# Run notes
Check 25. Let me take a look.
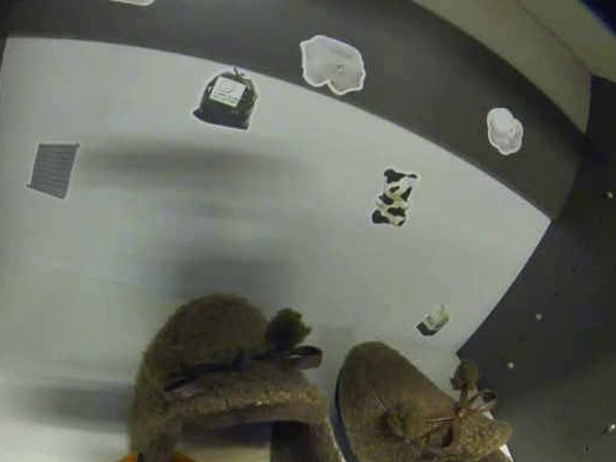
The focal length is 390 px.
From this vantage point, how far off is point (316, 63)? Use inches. about 8.5 in
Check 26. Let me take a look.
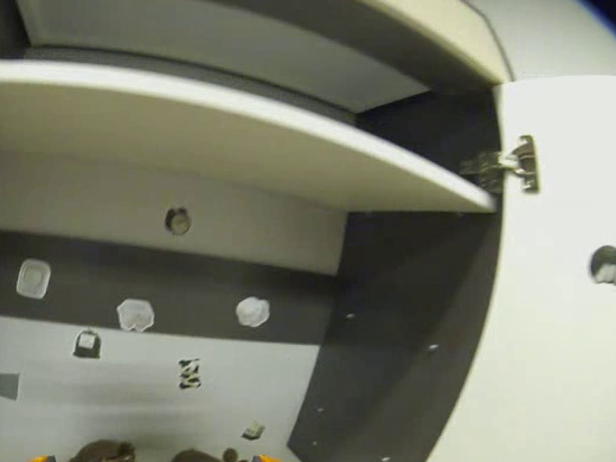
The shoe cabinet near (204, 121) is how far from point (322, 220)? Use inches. about 11.8 in
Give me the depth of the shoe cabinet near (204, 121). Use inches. about 9.9 in
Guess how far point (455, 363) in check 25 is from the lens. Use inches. about 15.1 in
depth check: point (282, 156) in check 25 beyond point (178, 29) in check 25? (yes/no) yes
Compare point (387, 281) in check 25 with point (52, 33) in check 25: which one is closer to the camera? point (52, 33) in check 25
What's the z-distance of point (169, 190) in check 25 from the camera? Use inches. about 8.9 in
